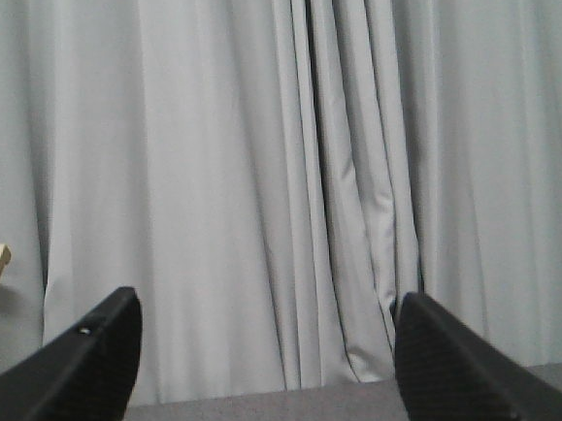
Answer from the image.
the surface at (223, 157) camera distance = 735 mm.
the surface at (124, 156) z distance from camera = 726 mm.
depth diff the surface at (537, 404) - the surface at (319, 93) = -666 mm.
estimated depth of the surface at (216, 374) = 774 mm.
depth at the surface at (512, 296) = 832 mm.
